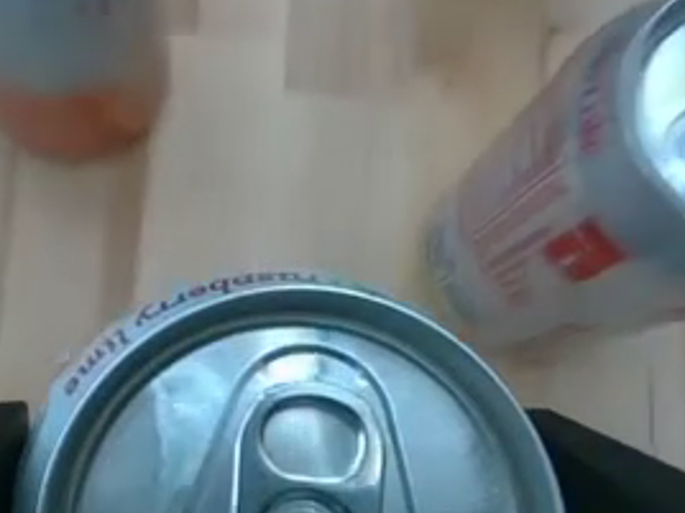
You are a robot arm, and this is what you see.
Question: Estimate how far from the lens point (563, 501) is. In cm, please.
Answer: roughly 10 cm

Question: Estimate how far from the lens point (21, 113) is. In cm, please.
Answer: roughly 23 cm

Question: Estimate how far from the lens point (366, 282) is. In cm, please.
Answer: roughly 27 cm

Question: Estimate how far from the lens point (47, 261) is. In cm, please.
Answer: roughly 26 cm

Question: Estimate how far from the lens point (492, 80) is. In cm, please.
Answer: roughly 30 cm

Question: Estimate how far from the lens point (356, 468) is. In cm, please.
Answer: roughly 9 cm

